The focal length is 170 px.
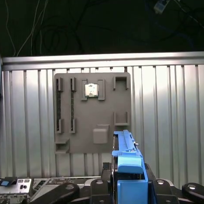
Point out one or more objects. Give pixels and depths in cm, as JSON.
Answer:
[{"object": "ribbed metal table", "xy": [186, 128], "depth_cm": 46.2}, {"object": "grey fixture plate", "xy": [93, 112], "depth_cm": 47.2}, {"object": "disk", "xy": [128, 160], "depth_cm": 12.3}]

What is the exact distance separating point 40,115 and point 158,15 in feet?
4.015

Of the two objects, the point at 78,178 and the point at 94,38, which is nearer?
the point at 78,178

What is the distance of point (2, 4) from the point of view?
139.4 cm

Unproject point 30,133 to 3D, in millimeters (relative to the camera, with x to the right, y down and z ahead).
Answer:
(-197, 87, 493)

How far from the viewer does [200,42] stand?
4.174 feet

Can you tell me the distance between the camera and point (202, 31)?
1.270 metres

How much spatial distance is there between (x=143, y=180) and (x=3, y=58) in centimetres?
51.8

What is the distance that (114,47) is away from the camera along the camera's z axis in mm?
1317

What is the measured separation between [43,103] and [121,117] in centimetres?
21.8

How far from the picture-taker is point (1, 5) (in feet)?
4.574

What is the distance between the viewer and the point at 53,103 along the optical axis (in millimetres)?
489

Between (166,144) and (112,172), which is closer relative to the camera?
(112,172)

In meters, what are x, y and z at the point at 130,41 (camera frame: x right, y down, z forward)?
(0.216, -0.459, 1.309)

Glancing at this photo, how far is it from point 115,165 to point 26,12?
1558mm

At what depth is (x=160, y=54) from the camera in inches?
18.42

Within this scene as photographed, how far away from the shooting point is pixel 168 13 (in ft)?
4.217

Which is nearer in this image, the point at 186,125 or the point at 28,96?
the point at 186,125
